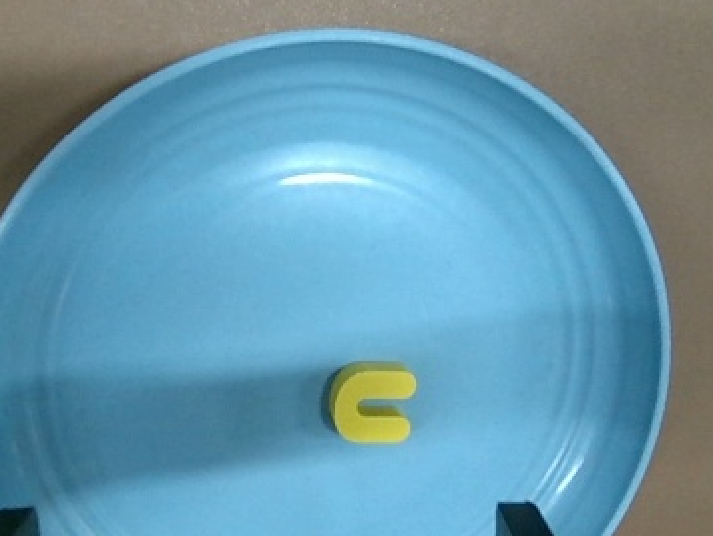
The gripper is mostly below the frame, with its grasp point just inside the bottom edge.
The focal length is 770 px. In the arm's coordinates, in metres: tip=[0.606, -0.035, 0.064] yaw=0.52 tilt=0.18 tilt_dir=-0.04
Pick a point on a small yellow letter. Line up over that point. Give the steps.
Small yellow letter: pixel (349, 407)
Where the gripper would land: (248, 396)
Error right in the image ≈ 0.029 m
Error up in the image ≈ -0.003 m
Image right, in the arm's axes = (cos(yaw), sin(yaw)) = (cos(0.52), sin(0.52)) = (0.868, 0.497)
Image up, in the arm's axes = (-sin(yaw), cos(yaw)) = (-0.497, 0.868)
Move = error right × image right + error up × image up = 0.029 × (0.868, 0.497) + (-0.003) × (-0.497, 0.868) = (0.027, 0.012) m
Target = tip + move = (0.606, -0.035) + (0.027, 0.012) = (0.633, -0.023) m
Distance to move = √(0.027² + 0.012²) = 0.030 m
Lined up before the move (within 0.02 m)? 0.030 ≥ 0.02, so no
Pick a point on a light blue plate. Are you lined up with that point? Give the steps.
Light blue plate: pixel (138, 250)
Where the gripper would land: (248, 396)
Error right in the image ≈ -0.029 m
Error up in the image ≈ 0.046 m
Image right, in the arm's axes = (cos(yaw), sin(yaw)) = (cos(0.52), sin(0.52)) = (0.868, 0.497)
Image up, in the arm's axes = (-sin(yaw), cos(yaw)) = (-0.497, 0.868)
Move = error right × image right + error up × image up = -0.029 × (0.868, 0.497) + 0.046 × (-0.497, 0.868) = (-0.048, 0.026) m
Target = tip + move = (0.606, -0.035) + (-0.048, 0.026) = (0.558, -0.009) m
Distance to move = √((-0.048)² + 0.026²) = 0.055 m
Lined up (within 0.02 m)? 0.055 ≥ 0.02, so no
